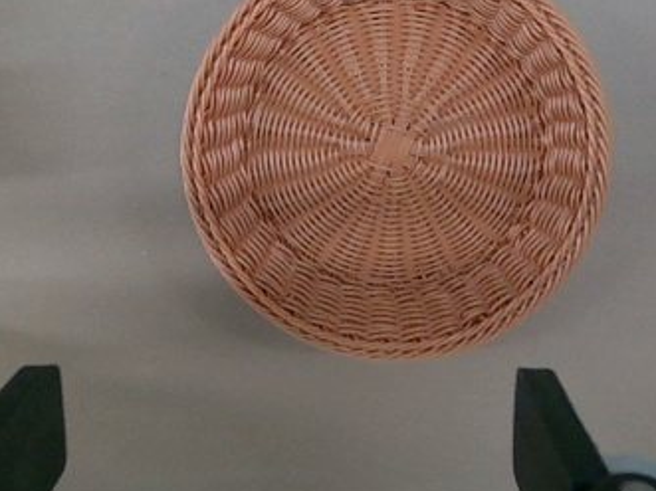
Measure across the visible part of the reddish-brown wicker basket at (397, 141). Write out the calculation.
Real size ≈ 28.9 cm
Edges: (207, 54), (584, 243)
Size in the image = √((584 − 207)² + (243 − 54)²) = 422 px
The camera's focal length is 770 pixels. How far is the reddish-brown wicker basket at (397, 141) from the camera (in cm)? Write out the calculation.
Distance from the camera = focal length × real size ÷ size in the image = 770 × 28.9 ÷ 422 = 52.7 cm
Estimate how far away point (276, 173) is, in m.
0.57
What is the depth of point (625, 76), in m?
0.57
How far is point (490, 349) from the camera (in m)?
0.60
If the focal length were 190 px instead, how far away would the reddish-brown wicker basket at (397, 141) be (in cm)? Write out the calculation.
Distance from the camera = focal length × real size ÷ size in the image = 190 × 28.9 ÷ 422 = 13.0 cm
